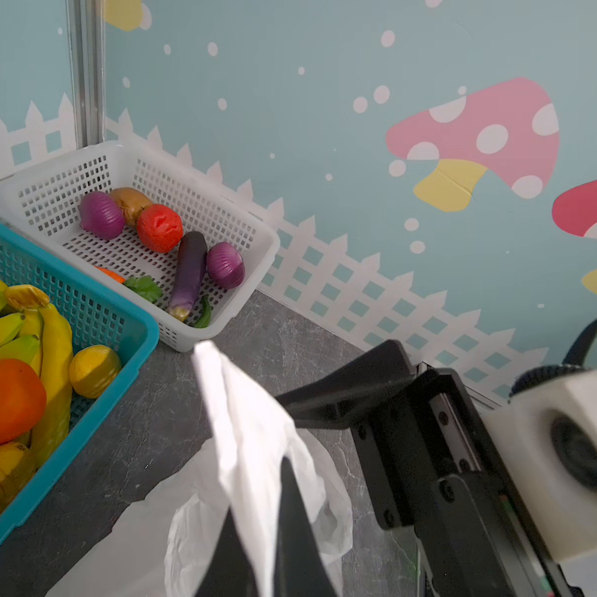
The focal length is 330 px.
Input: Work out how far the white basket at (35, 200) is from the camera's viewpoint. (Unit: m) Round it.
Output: About 0.48 metres
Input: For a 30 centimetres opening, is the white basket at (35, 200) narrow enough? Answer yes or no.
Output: No
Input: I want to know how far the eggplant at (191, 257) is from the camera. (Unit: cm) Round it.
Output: About 55 centimetres
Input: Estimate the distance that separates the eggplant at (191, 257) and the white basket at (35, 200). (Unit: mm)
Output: About 233 millimetres
